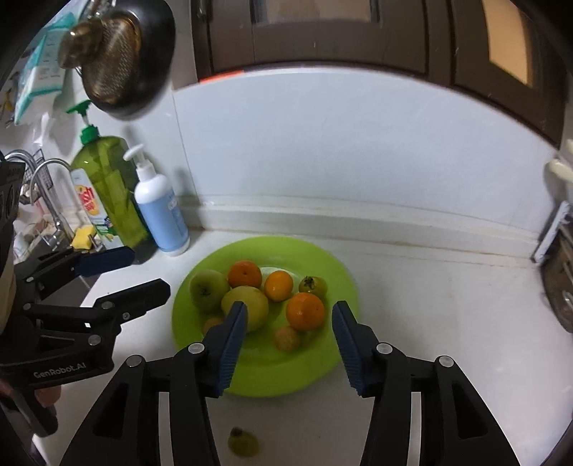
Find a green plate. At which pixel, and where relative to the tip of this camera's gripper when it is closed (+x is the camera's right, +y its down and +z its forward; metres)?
[330,265], offset (0.050, -0.011, 0.148)

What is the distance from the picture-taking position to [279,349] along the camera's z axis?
20.1 centimetres

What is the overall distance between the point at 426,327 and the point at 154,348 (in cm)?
33.0

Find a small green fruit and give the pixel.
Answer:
[244, 443]

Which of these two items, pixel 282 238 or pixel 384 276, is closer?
pixel 384 276

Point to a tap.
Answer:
(48, 194)

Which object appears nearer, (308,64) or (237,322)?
(237,322)

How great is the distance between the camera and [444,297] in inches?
9.56

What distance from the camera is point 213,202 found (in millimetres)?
358

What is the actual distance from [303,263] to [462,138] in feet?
0.932

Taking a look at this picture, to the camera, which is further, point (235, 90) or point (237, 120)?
point (237, 120)

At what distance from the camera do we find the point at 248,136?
271mm

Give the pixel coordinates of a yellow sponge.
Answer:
[83, 237]

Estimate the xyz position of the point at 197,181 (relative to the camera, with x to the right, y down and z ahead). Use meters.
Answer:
(-0.152, -0.105, 0.334)

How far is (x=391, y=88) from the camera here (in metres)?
0.192

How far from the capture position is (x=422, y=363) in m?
0.067

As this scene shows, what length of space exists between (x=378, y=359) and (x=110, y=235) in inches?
15.06

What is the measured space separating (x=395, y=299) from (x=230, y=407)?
22.7cm

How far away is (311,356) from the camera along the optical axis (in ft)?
0.645

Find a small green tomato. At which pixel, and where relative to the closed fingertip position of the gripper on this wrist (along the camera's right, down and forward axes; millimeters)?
(312, 285), offset (25, 7, 111)

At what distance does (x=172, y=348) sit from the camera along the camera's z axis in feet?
0.703

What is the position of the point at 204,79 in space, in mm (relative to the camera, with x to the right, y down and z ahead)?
(-135, -264, 259)
